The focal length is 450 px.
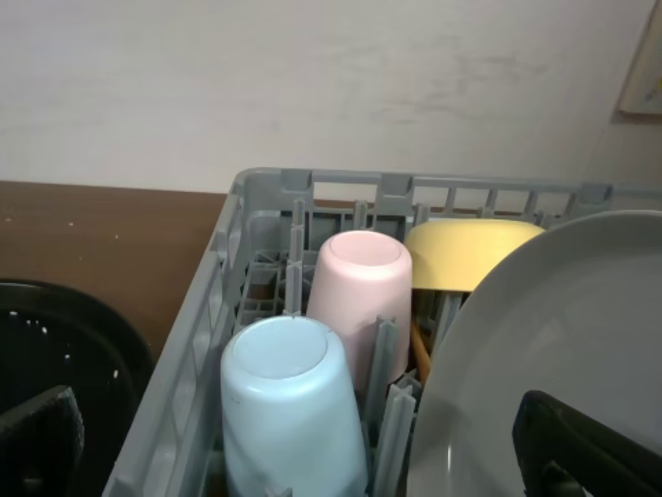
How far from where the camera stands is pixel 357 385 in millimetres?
290

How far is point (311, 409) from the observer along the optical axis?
0.615 feet

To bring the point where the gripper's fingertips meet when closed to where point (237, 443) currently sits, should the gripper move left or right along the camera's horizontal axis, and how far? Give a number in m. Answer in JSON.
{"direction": "left", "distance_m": 0.033}

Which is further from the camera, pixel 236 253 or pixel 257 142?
pixel 257 142

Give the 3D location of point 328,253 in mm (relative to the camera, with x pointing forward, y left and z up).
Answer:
(282, 2, -3)

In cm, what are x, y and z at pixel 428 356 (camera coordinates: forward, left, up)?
(32.1, -6.7, -7.6)

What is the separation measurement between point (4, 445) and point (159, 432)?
120 mm

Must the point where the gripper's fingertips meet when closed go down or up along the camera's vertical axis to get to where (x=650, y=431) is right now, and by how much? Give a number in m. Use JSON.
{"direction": "down", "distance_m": 0.029}

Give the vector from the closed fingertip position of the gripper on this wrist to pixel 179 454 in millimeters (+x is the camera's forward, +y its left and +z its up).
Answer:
(107, 61, -61)

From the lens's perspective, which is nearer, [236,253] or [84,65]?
[236,253]

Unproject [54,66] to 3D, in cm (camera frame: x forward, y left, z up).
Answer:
(54.4, 35.7, 23.5)

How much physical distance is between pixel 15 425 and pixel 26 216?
22.28 inches

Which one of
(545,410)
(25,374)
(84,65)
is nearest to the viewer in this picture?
(545,410)

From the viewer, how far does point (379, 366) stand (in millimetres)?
266

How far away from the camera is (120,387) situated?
11.95 inches

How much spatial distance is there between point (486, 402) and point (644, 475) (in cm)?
17.0

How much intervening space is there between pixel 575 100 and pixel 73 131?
0.648m

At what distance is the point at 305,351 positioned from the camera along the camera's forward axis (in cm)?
20.1

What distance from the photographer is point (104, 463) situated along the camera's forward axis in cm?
25.3

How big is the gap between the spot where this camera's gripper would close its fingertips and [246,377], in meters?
0.099

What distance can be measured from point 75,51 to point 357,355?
529 millimetres

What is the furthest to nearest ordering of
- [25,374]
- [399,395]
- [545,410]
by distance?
[25,374] → [399,395] → [545,410]

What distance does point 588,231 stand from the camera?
17.3 cm

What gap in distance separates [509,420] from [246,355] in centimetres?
12.6

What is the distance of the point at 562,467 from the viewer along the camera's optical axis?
0.272 ft

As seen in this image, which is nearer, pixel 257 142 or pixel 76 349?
pixel 76 349

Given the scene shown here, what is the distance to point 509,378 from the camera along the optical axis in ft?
0.716
